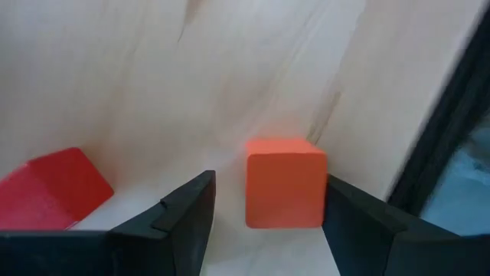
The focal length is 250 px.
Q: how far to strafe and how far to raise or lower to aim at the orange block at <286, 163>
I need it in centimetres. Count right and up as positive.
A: (0.4, 1.8)
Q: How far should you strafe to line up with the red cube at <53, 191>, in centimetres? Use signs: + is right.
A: -8.3
